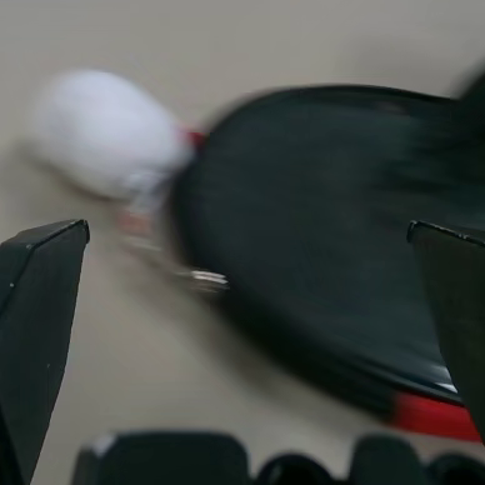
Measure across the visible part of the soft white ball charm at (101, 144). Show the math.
Real span ≈ 5.2 cm
Opposite edges: (75, 182), (141, 89)
Span in pixels = √((141 − 75)² + (182 − 89)²) = 114 px
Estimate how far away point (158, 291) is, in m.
0.179
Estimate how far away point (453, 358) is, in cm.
8.5
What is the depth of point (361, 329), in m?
0.163
